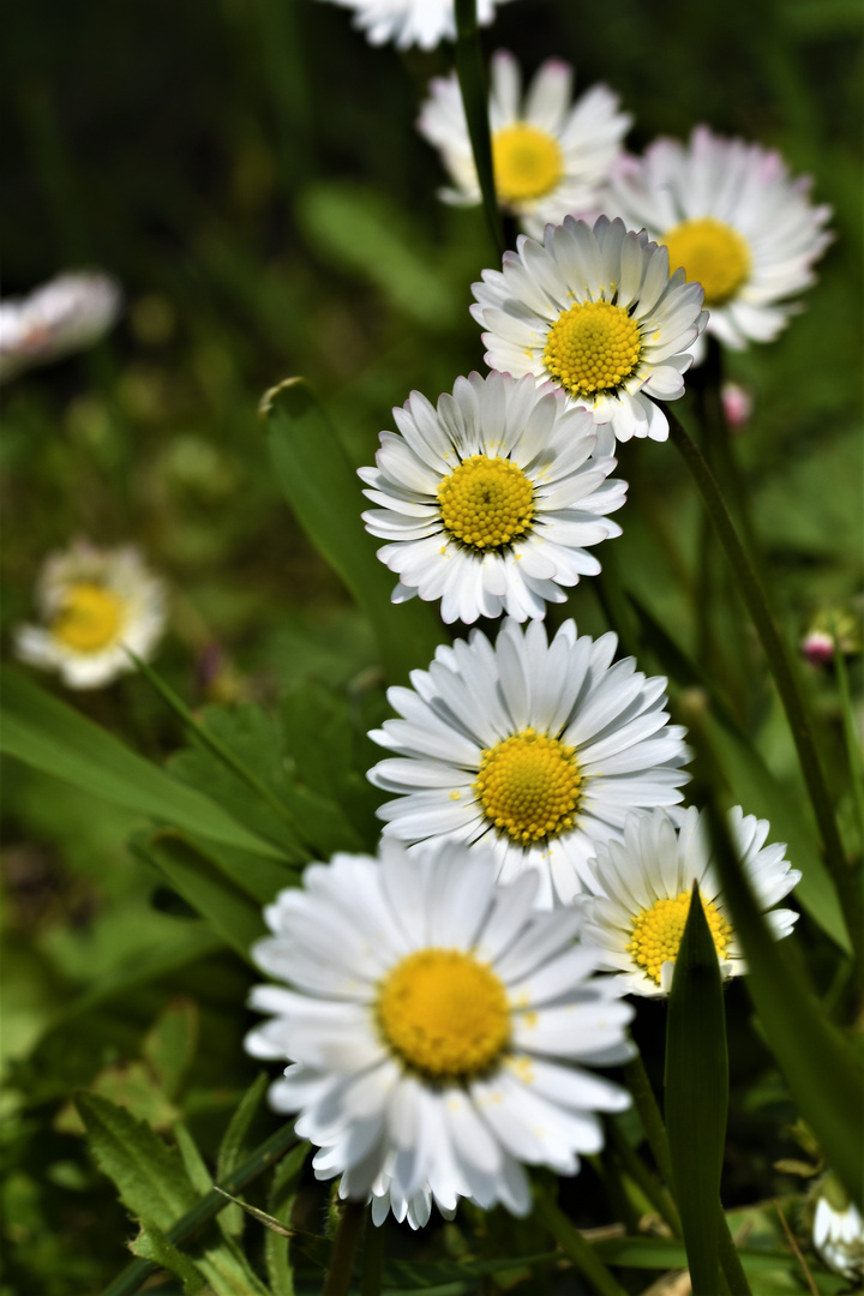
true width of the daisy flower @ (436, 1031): 2.3 centimeters
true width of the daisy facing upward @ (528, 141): 2.1 centimeters
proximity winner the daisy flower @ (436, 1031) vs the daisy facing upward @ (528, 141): the daisy flower
